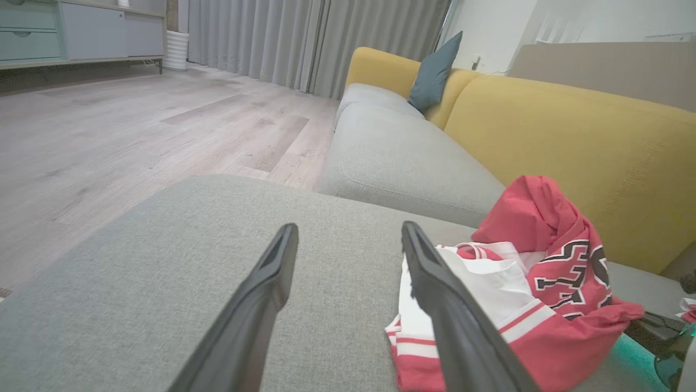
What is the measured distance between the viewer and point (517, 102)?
96.1 centimetres

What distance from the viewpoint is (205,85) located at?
244.8 centimetres

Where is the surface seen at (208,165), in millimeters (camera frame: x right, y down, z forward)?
(-627, -194, 1184)

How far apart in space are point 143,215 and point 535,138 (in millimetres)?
1004

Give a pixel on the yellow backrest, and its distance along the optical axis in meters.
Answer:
(597, 141), 0.613 meters

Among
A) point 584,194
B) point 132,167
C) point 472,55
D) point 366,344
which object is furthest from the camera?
point 472,55

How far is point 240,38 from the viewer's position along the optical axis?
3.224 meters

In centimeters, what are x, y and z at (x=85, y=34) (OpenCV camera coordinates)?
(-169.3, -111.9, 158.7)

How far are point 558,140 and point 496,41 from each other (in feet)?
5.009

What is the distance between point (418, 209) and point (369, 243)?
0.312 metres

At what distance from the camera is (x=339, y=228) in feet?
1.165

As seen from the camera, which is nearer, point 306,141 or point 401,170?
point 401,170

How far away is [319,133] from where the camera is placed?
6.667 ft

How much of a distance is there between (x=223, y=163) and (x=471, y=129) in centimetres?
117.5

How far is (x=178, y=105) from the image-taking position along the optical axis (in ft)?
5.824

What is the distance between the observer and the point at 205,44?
326.4cm

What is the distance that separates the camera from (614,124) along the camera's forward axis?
59.2cm

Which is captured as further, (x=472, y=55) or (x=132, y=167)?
(x=472, y=55)
